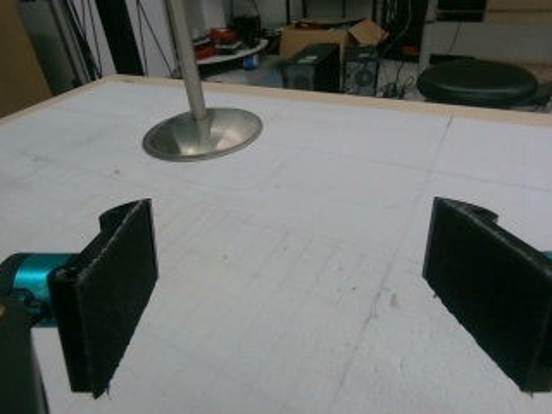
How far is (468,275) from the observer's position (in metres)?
0.09

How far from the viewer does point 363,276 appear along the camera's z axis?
248 millimetres

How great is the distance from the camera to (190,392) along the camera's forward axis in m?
0.19

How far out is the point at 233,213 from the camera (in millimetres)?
317

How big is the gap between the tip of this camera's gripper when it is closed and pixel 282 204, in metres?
0.21

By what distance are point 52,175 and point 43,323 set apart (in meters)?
0.39

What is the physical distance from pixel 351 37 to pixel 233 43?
1030 millimetres

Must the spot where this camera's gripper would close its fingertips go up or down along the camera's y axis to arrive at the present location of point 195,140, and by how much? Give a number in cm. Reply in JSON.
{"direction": "up", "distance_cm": 8.4}

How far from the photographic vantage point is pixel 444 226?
99mm

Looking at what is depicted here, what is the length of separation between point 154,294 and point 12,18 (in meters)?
1.95

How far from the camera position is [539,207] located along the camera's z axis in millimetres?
293

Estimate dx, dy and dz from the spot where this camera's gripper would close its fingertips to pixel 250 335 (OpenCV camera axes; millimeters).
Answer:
(-16, 66, 105)

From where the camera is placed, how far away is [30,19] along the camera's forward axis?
1.95 m

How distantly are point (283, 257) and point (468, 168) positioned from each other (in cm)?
19.6

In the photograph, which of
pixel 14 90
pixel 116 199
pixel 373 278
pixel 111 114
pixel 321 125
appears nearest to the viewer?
pixel 373 278

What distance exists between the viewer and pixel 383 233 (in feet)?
0.92

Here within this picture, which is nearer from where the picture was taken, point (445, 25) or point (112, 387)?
point (112, 387)

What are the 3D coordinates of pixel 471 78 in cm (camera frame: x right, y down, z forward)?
(55.2, -36.4, 109.5)

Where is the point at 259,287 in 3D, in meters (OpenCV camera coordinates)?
(-0.011, 0.053, 0.247)

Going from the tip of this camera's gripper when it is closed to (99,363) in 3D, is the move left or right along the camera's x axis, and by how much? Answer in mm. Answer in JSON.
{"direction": "left", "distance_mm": 34}

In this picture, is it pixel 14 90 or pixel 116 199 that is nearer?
pixel 116 199

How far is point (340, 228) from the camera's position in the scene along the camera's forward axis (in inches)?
11.41

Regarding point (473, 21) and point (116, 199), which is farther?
point (473, 21)

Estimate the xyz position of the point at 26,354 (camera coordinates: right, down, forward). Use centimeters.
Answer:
(-3.4, 2.0, 4.8)

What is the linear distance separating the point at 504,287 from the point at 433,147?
331mm

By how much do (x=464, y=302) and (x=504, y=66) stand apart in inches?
51.63

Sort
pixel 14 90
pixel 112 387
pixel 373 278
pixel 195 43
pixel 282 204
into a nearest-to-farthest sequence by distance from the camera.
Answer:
pixel 112 387, pixel 373 278, pixel 282 204, pixel 14 90, pixel 195 43
